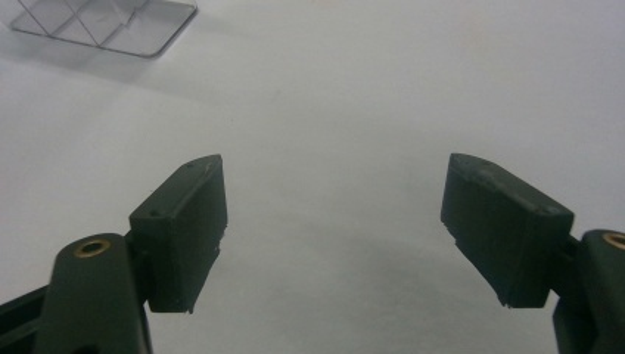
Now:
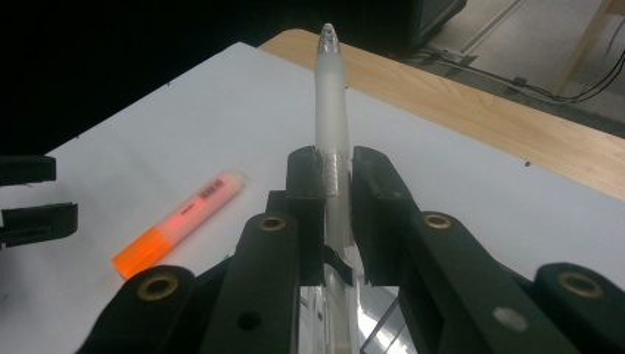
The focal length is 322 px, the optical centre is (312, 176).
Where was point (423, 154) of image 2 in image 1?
out of view
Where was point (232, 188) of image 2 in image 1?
out of view
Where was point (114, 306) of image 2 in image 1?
on the gripper
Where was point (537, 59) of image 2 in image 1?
out of view
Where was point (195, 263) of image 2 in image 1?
out of view
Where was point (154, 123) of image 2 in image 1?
out of view
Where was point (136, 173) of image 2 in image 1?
out of view
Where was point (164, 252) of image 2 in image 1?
out of view
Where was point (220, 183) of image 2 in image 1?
out of view
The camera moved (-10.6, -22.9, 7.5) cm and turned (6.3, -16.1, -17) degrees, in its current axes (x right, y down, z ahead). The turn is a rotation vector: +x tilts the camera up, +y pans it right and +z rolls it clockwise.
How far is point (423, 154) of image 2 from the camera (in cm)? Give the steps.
In image 1: out of view, so can't triangulate
Depth by eye ≈ 29.9 cm
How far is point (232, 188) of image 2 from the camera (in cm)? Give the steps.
In image 1: out of view, so can't triangulate
Depth by eye ≈ 28.3 cm
